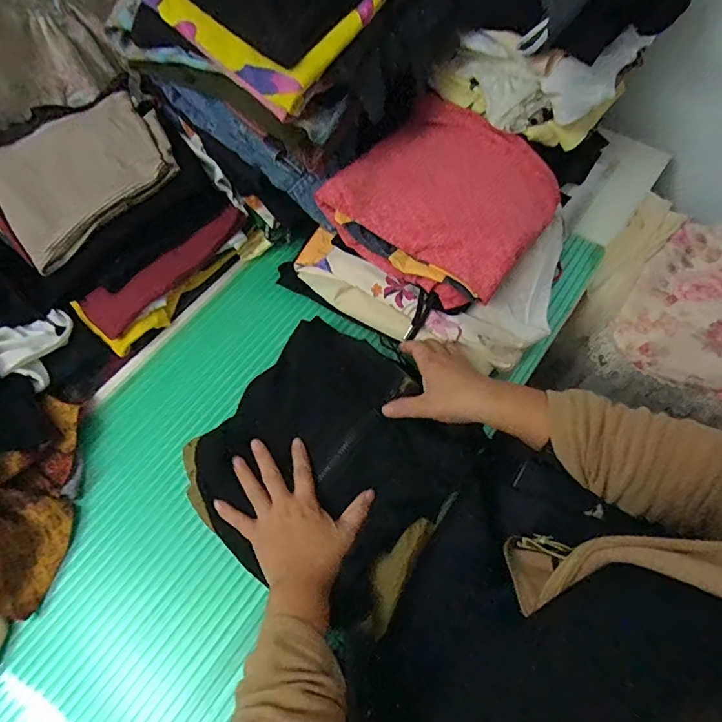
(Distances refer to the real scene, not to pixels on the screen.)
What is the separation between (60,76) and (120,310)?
0.421 m

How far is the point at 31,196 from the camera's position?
1.952ft

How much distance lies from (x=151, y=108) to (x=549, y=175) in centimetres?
53.0

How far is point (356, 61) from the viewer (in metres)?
0.493

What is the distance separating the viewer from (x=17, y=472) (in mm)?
497

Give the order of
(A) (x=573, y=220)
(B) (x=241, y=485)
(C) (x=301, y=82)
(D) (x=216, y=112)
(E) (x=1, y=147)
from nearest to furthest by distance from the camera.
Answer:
(C) (x=301, y=82) → (B) (x=241, y=485) → (D) (x=216, y=112) → (E) (x=1, y=147) → (A) (x=573, y=220)

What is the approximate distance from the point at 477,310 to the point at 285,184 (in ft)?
0.937

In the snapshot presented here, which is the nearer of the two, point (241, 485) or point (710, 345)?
point (241, 485)

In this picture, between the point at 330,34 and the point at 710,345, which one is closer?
the point at 330,34

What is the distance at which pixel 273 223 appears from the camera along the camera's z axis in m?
0.628

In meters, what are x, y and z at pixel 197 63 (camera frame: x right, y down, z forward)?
(-0.179, -0.326, 0.510)

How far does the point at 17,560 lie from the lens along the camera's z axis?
1.556 ft

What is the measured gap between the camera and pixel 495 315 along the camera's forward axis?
0.568m

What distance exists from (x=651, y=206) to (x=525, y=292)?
0.309 meters

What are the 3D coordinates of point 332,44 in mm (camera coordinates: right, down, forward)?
(-28, -311, 457)

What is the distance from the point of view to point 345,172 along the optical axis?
55.8 cm

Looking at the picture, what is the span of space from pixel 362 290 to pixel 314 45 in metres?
0.262

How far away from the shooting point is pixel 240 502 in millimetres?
494

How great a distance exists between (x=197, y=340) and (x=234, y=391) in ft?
0.285

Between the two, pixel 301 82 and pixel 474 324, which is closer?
pixel 301 82

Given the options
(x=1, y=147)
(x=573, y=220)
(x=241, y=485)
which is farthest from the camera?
(x=573, y=220)

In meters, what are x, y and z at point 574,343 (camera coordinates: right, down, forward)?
(0.325, -0.027, 0.709)

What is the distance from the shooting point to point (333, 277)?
0.601m
